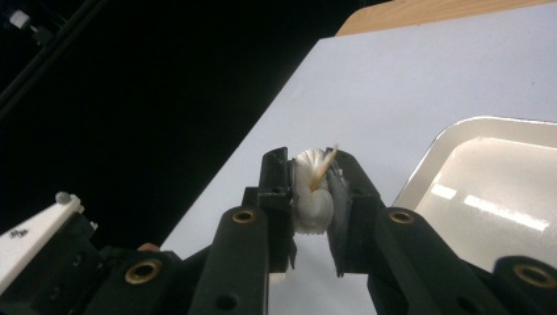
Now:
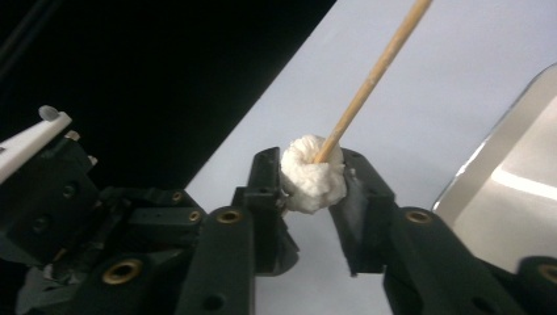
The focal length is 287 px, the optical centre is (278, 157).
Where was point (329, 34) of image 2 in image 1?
[295, 91]
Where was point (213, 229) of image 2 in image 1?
on the gripper
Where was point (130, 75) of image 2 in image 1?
[117, 124]
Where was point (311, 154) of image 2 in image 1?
moved
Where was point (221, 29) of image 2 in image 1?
[203, 80]
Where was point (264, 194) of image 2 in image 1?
on the gripper
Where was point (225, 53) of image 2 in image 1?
[207, 101]
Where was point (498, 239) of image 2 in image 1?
hidden
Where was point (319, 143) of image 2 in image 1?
moved
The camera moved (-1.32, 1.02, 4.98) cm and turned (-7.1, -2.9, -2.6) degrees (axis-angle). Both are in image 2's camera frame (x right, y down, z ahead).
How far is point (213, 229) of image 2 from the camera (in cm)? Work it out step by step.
Match in image 1: it moves with the camera, so can't triangulate
Depth by eye ≈ 6.7 cm
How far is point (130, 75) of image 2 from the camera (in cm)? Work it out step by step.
Match in image 1: (117, 124)
Lens distortion: small
With the camera's turn undone = (117, 124) rotated by (7.1, 2.9, 2.6) degrees = (135, 82)
Disparity in y = 82 - 75 = 7 px, too small to triangulate
Depth by eye ≈ 83.5 cm
